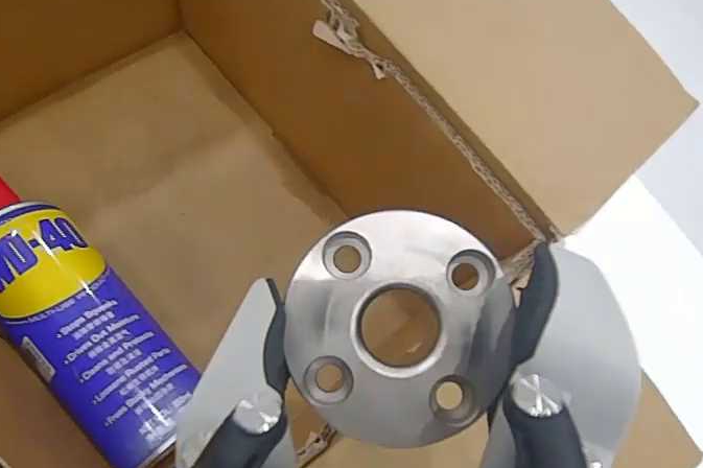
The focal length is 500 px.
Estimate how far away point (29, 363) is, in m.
0.26
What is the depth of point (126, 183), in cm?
34.4
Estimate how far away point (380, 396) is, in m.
0.12
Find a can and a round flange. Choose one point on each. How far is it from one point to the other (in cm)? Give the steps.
Can: pixel (43, 283), depth ≈ 25.9 cm
Round flange: pixel (381, 398), depth ≈ 11.7 cm
Difference in the image plane ≈ 17.8 cm
Depth difference = 25.9 − 11.7 = 14.2 cm
Distance = √(difference in the image plane² + depth difference²) = √(17.8² + 14.2²) = 22.8 cm
